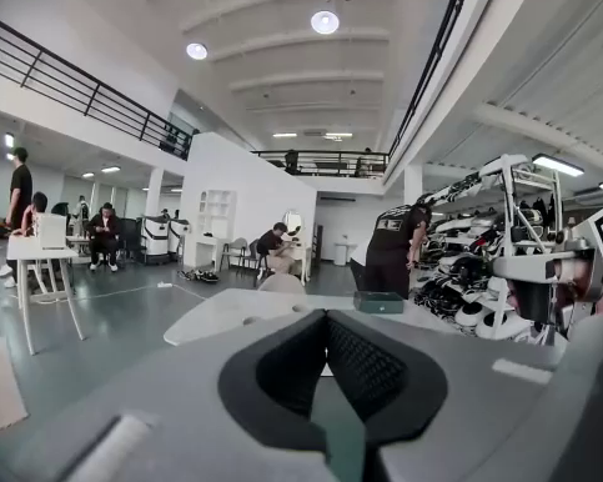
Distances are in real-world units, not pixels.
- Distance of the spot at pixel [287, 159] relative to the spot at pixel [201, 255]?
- They're about 409.9 cm apart.
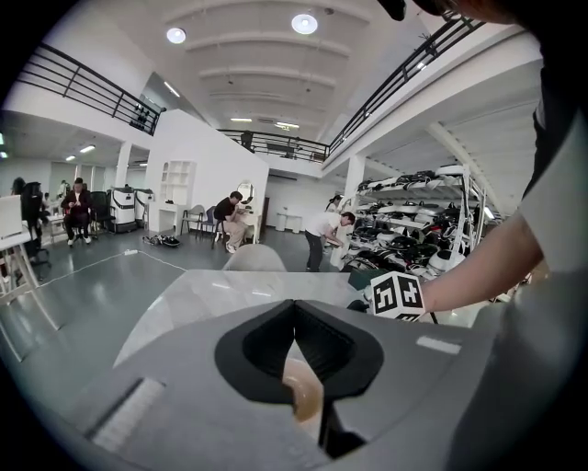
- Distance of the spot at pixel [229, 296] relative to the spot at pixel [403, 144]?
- They're about 329.0 cm apart.
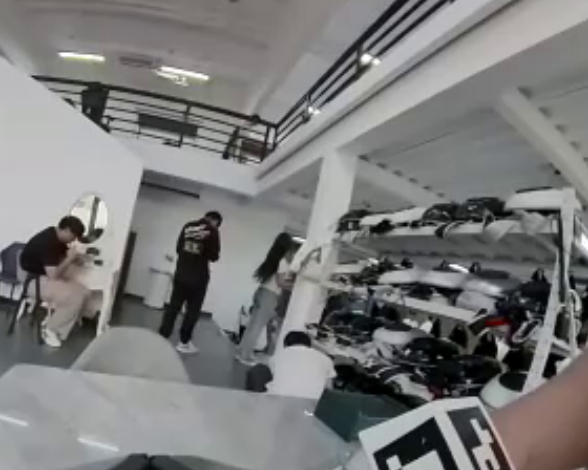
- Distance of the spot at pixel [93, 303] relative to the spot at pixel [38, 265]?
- They're about 100.7 cm apart.
